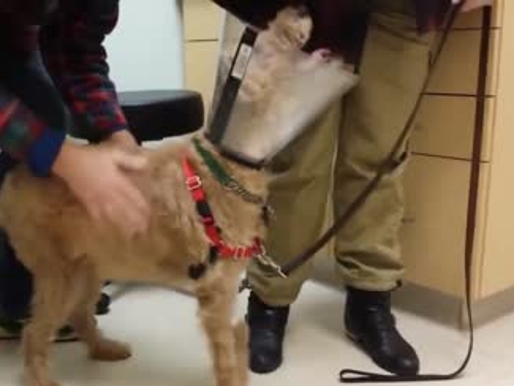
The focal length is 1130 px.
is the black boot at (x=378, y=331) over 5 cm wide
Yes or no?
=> yes
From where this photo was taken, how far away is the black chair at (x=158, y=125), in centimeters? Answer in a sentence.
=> Relative to the camera, the black chair at (x=158, y=125) sits at a depth of 250.2 cm.
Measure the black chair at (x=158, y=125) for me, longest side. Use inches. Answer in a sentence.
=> Physically, the black chair at (x=158, y=125) is about 20.5 in in length.
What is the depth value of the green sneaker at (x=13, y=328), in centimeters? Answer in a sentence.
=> Measured from the camera, the green sneaker at (x=13, y=328) is 249.6 cm away.
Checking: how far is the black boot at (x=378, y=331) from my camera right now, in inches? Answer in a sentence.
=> Seen from the camera, the black boot at (x=378, y=331) lies at a depth of 91.8 in.
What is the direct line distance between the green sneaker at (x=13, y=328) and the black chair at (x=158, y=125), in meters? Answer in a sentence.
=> The distance from the green sneaker at (x=13, y=328) to the black chair at (x=158, y=125) is 0.551 m.
